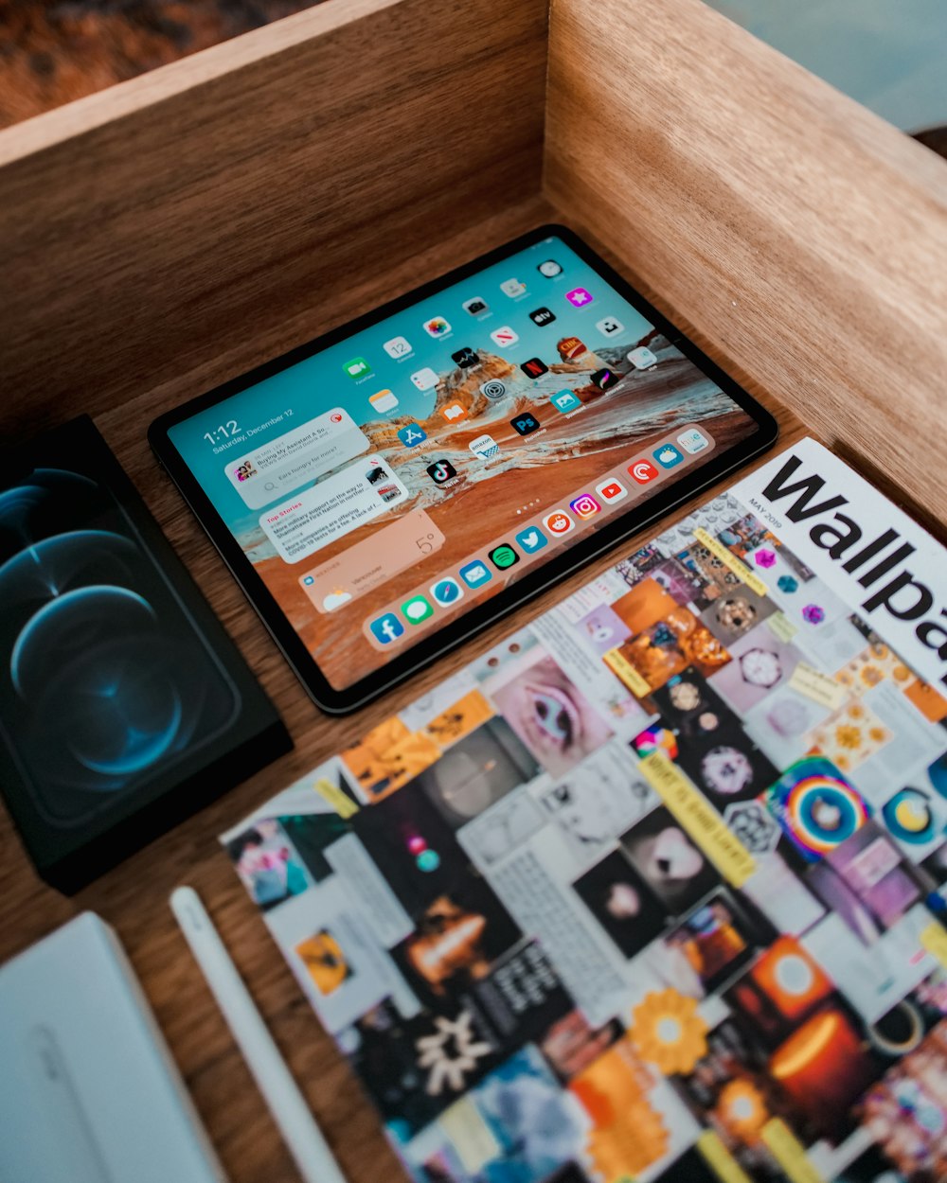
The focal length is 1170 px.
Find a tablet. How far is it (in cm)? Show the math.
Location: (451, 458)
Endpoints: (223, 557), (702, 354)
Size in the image = √((702 − 223)² + (557 − 354)²) = 520 px
Real size ≈ 24.3 cm
Distance = focal length × real size ÷ size in the image = 1170 × 24.3 ÷ 520 = 54.7 cm
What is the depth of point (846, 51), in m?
0.582
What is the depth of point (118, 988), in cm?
44.6
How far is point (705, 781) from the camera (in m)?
0.480
